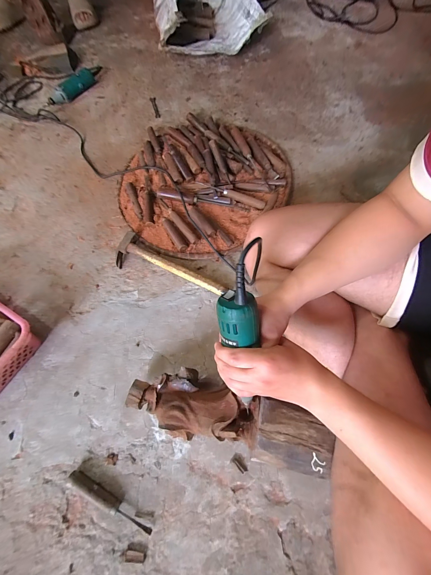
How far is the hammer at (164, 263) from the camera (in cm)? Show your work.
Edge pixels: (123, 237), (220, 295)
Physical span parallel to the image plane ~ 28.1 cm
Apparent span = sqrt((220 - 123)**2 + (295 - 237)**2) = 113 px
Focal length ~ 240 px
Distance = focal length * physical span / apparent span = 240 * 28.1 / 113 = 59.7 cm
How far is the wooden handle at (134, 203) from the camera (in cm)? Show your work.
Edge pixels: (128, 182), (140, 219)
Physical span parallel to the image plane ~ 11.3 cm
Apparent span = sqrt((140 - 128)**2 + (219 - 182)**2) = 39 px
Distance = focal length * physical span / apparent span = 240 * 11.3 / 39 = 69.5 cm
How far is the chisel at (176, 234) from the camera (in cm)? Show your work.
Edge pixels: (163, 217), (185, 250)
Physical span parallel to the image plane ~ 10.4 cm
Apparent span = sqrt((185 - 163)**2 + (250 - 217)**2) = 40 px
Distance = focal length * physical span / apparent span = 240 * 10.4 / 40 = 62.4 cm
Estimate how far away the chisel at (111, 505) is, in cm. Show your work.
Edge pixels: (69, 474), (152, 532)
Physical span parallel to the image plane ~ 17.9 cm
Apparent span = sqrt((152 - 69)**2 + (532 - 474)**2) = 101 px
Distance = focal length * physical span / apparent span = 240 * 17.9 / 101 = 42.5 cm
